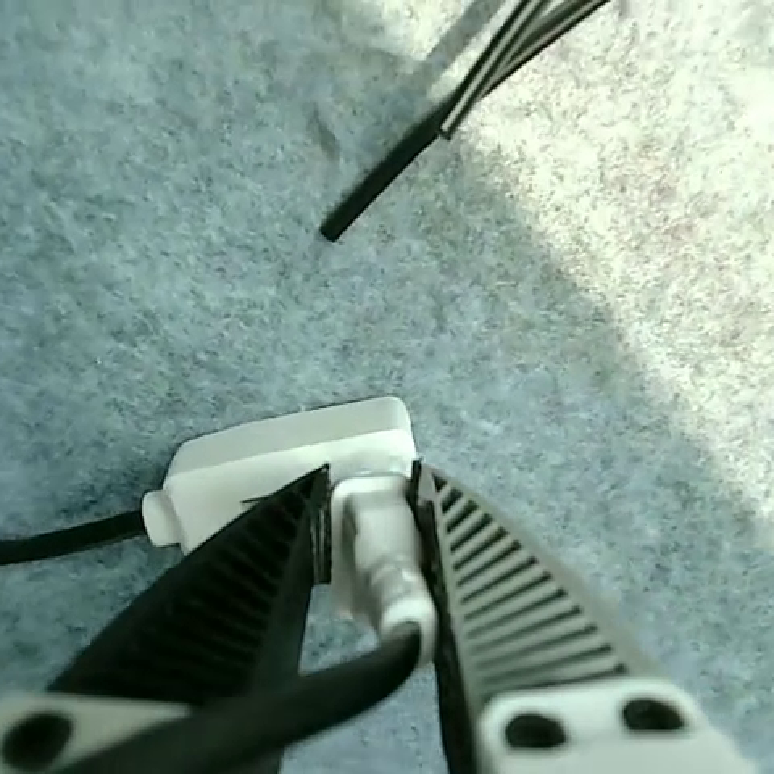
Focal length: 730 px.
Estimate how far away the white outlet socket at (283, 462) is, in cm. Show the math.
Real size: about 5.6 cm
Edge pixels: (143, 513), (408, 418)
Size in pixels = sqrt((408 - 143)^2 + (513 - 418)^2) = 282 px
Depth = focal length * real size / size in pixels = 730 * 5.6 / 282 = 14.5 cm
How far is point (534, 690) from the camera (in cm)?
7.9
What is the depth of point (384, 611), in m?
0.103
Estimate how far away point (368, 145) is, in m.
0.142
